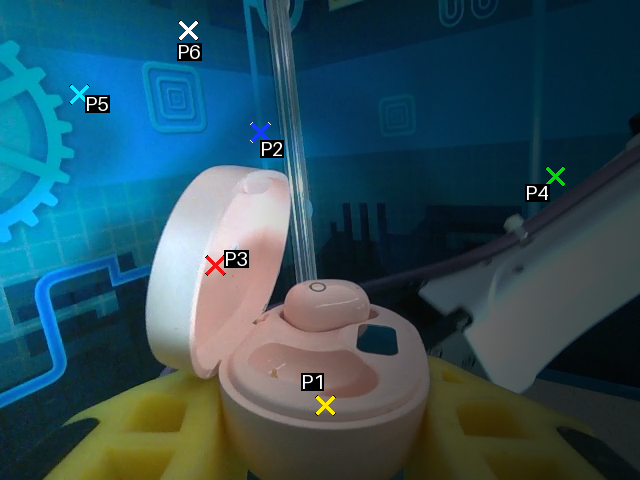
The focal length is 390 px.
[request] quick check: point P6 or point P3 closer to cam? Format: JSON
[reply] {"answer": "point P3"}
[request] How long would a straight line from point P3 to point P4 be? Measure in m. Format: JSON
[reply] {"answer_m": 0.697}
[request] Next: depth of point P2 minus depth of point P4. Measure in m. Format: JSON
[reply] {"answer_m": 0.215}
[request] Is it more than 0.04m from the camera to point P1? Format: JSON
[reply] {"answer": true}
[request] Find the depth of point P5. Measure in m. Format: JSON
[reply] {"answer_m": 0.557}
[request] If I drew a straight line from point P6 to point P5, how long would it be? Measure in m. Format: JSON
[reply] {"answer_m": 0.245}
